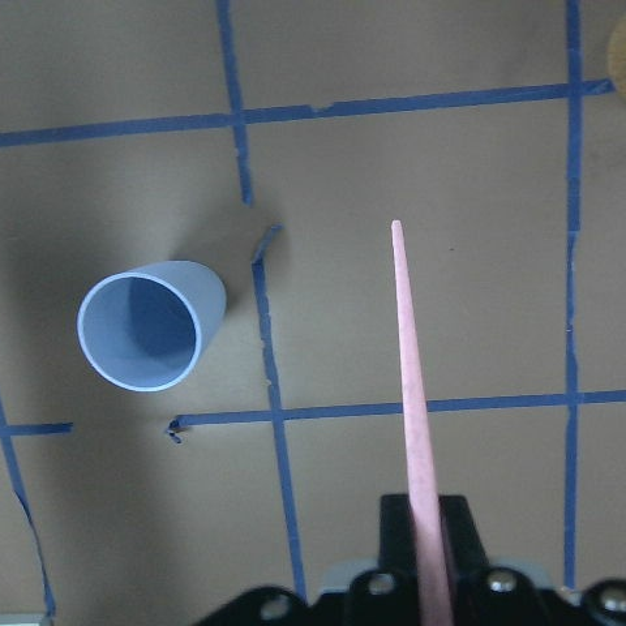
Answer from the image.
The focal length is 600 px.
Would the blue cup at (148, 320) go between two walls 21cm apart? yes
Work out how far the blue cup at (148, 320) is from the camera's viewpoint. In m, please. about 0.458m
